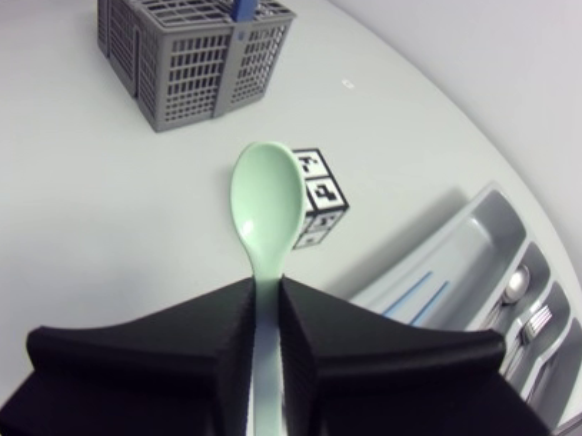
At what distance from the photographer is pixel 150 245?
239 millimetres

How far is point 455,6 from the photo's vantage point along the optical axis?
494 mm

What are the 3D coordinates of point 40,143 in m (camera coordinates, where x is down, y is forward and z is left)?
(-0.070, 0.243, 0.244)

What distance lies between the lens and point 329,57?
49.6 cm

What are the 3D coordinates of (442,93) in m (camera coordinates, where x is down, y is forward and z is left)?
(-0.252, 0.588, -0.319)

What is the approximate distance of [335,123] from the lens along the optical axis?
0.397 metres

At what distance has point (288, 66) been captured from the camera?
0.437 m

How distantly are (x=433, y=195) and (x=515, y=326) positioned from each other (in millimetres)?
197

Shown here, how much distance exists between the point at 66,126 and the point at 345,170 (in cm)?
30.5

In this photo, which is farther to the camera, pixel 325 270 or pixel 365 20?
pixel 365 20

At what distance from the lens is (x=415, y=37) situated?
597 mm

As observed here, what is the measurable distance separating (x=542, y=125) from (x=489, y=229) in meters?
0.306

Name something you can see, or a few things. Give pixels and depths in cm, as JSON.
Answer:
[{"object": "pale green plastic spoon", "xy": [266, 203], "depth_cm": 10.4}]

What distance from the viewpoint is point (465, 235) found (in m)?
0.369

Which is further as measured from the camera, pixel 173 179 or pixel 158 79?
pixel 173 179

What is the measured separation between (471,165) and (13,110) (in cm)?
64.3

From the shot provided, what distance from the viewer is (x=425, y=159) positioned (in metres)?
0.427

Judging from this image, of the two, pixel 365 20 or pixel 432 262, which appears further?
pixel 365 20
